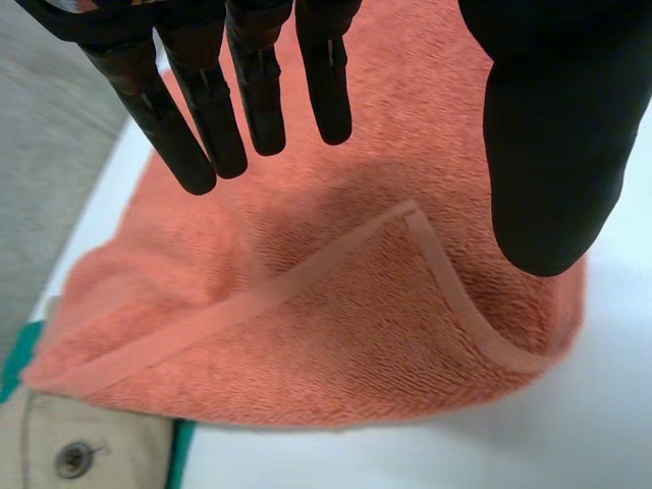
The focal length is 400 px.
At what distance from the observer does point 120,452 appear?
19.4 centimetres

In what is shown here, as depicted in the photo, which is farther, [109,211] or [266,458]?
[109,211]

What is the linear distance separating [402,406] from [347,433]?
2.9cm

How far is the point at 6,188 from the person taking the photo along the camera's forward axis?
464 mm

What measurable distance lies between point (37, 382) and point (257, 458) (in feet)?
0.44

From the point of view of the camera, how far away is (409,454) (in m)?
0.15

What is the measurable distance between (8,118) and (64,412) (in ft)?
1.39

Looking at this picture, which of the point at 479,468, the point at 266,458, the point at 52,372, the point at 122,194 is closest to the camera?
the point at 479,468

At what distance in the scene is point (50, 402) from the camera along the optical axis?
0.21 meters

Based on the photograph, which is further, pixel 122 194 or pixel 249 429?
pixel 122 194

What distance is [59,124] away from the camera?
0.50 metres

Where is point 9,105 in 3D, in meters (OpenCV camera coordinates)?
(-0.373, -0.168, 0.466)

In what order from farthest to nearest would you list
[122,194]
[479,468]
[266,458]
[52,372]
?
[122,194] → [52,372] → [266,458] → [479,468]

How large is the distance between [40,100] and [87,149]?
7.3cm

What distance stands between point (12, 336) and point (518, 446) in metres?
0.55

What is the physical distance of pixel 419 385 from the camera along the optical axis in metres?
0.15

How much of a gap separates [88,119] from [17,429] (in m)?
0.45

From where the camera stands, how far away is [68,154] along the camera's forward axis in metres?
0.51

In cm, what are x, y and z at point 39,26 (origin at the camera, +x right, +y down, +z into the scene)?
(-35.3, -27.1, 48.7)

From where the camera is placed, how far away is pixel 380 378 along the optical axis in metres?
0.16

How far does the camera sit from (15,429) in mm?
203

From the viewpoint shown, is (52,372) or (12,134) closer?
(52,372)

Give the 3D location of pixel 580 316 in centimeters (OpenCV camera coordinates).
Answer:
(8.9, 2.4, 14.0)
